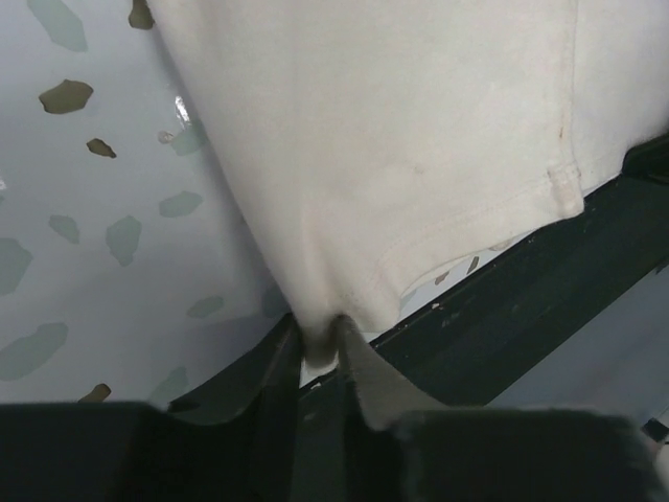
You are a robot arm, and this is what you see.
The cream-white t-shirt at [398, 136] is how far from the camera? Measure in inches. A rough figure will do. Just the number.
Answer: 5
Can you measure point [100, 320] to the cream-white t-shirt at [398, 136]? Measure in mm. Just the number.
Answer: 107
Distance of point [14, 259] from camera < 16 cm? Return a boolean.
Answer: true
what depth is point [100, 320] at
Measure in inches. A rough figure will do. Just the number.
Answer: 4
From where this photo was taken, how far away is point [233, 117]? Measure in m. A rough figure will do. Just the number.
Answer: 0.10
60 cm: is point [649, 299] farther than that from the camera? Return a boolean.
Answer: false
